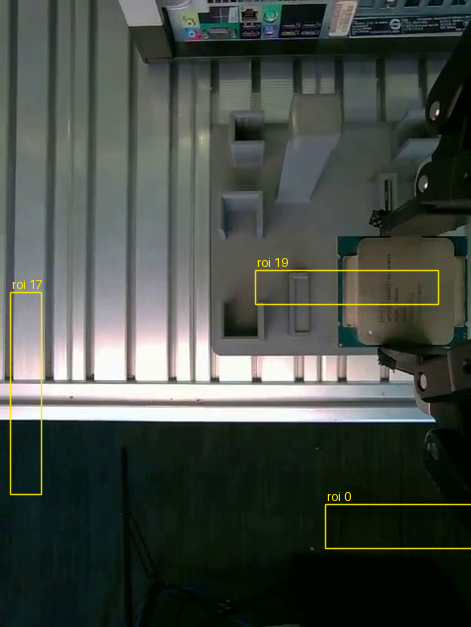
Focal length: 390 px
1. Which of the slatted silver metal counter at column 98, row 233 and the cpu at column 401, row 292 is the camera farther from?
The slatted silver metal counter lies farther out.
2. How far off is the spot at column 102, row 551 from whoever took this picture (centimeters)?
I'd estimate 119.9 cm.
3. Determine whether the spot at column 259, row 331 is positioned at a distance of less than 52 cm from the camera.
Yes.
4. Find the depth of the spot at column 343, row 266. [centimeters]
Its depth is about 16.4 cm.
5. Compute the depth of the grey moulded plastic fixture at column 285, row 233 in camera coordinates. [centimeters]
It's about 36.0 cm away.
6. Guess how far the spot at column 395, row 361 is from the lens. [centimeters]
13.9 cm or so.
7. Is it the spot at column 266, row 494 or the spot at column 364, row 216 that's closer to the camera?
The spot at column 364, row 216 is closest.
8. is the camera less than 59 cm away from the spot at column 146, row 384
Yes.
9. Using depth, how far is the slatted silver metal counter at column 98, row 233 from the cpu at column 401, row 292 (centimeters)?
Estimated: 30.3 cm.
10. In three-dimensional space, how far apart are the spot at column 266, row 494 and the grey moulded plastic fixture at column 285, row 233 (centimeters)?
Estimated: 103.9 cm.
